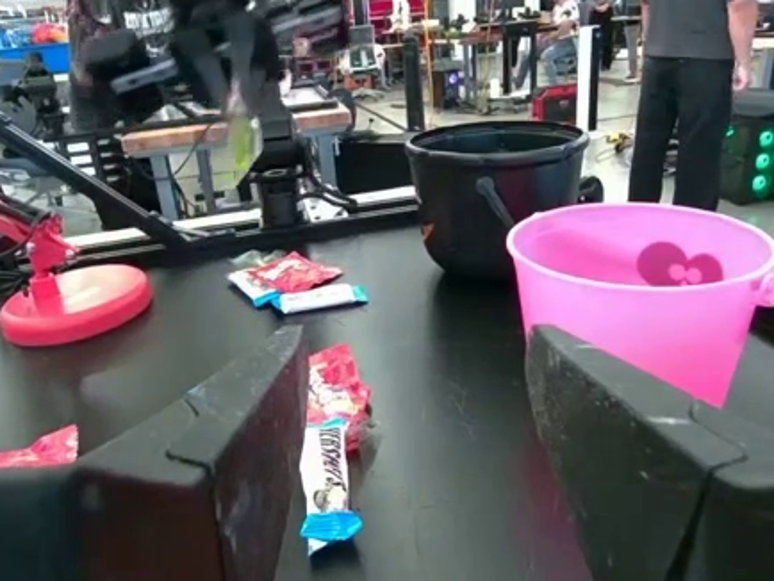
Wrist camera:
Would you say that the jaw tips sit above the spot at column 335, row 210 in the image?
No.
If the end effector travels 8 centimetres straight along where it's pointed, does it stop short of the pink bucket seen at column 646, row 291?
yes
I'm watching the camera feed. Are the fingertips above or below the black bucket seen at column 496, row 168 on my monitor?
In the image, the fingertips are below the black bucket seen at column 496, row 168.
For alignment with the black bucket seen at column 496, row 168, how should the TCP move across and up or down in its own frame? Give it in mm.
Shift 103 millimetres to the right and 45 millimetres down.
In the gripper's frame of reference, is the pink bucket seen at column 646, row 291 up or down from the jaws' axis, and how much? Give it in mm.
The up/down offset of the pink bucket seen at column 646, row 291 from the tool axis, in gripper coordinates, is 57 millimetres down.
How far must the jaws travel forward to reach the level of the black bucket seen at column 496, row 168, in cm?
Something like 39.7 centimetres.
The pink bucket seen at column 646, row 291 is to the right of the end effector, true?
yes
